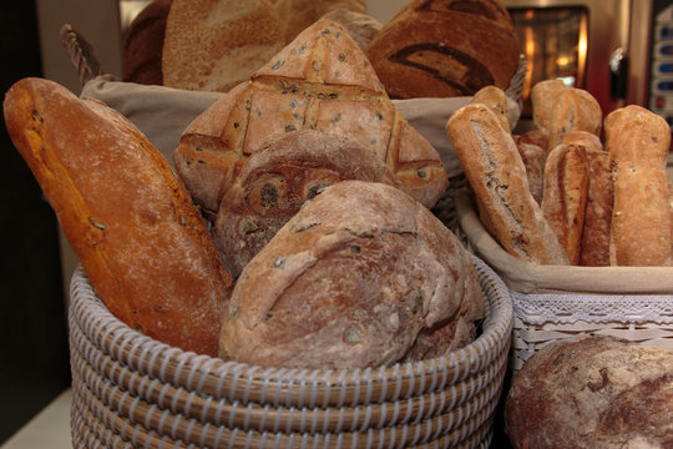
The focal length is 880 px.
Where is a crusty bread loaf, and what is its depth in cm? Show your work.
Location: (300, 104)
Opposite edges: (186, 129), (398, 111)
Size in the image = sqrt((398 - 186)^2 + (129 - 111)^2) = 213 px
Physical size ≈ 22.3 cm
Depth = focal length * physical size / size in the image = 880 * 22.3 / 213 = 92.1 cm
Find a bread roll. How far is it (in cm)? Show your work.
Location: (121, 213)
Opposite edges: (24, 79), (216, 353)
Size in the image = sqrt((216 - 24)^2 + (353 - 79)^2) = 335 px
Physical size ≈ 28.0 cm
Depth = focal length * physical size / size in the image = 880 * 28.0 / 335 = 73.6 cm
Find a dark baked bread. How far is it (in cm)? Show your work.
Location: (353, 286)
Opposite edges: (223, 321), (467, 253)
Size in the image = sqrt((467 - 223)^2 + (321 - 253)^2) = 253 px
Physical size ≈ 18.9 cm
Depth = focal length * physical size / size in the image = 880 * 18.9 / 253 = 65.7 cm
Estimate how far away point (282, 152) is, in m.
0.793
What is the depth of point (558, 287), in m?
0.818
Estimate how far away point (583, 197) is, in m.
0.944
